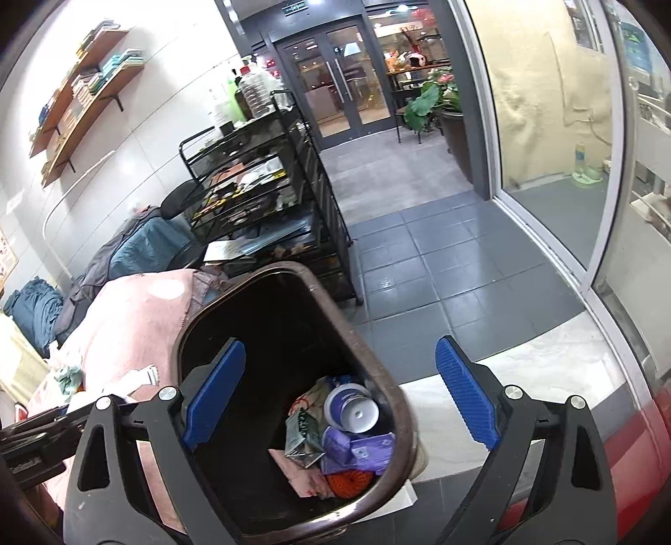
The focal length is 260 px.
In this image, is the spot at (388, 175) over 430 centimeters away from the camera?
No
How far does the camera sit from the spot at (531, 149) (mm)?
Relative to the camera, the spot at (531, 149) sits at a depth of 1031 millimeters.
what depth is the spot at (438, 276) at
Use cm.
The spot at (438, 276) appears at a camera distance of 106.8 centimeters.
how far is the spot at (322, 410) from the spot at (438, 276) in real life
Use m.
The spot at (438, 276) and the spot at (322, 410) sit about 0.818 meters from each other.
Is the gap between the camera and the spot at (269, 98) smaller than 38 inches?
Yes
